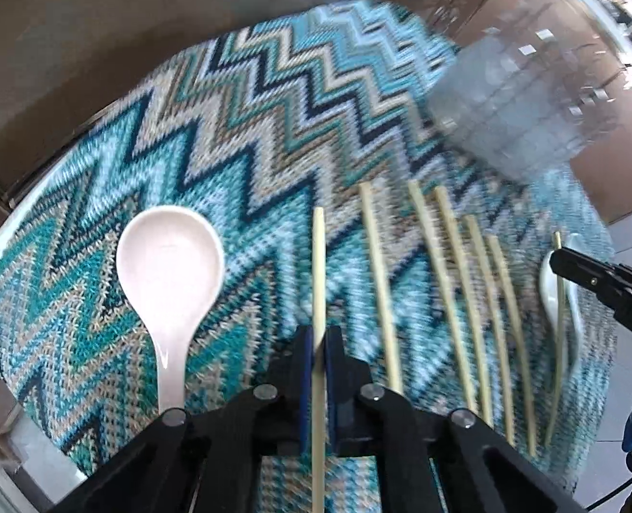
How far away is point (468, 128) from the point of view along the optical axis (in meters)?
0.203

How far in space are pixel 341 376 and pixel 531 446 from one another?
222mm

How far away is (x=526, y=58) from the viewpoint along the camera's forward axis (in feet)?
0.424

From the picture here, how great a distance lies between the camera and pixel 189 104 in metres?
0.156

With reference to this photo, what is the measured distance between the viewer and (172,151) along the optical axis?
0.475 feet

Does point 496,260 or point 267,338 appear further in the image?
point 496,260

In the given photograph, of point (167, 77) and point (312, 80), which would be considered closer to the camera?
point (167, 77)

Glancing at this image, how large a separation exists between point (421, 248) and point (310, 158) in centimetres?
8.8

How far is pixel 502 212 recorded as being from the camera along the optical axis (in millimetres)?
219

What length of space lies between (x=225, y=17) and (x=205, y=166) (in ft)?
0.557

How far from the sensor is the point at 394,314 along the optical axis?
0.157 m

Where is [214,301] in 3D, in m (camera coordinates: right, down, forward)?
(-0.047, 0.021, 0.130)

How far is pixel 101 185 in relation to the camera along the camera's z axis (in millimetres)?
126

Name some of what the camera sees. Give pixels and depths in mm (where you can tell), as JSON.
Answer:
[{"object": "white ceramic spoon", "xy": [169, 270], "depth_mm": 115}, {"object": "zigzag mat", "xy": [208, 135], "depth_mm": 155}, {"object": "bamboo chopstick", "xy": [319, 279], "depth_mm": 131}, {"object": "brown tiled floor", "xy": [83, 29]}]

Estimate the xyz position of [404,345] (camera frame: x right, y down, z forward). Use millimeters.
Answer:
(49, 49, 153)

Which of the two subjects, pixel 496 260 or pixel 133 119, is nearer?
pixel 133 119

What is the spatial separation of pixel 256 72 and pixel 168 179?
0.354 ft

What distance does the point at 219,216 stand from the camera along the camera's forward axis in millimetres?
143
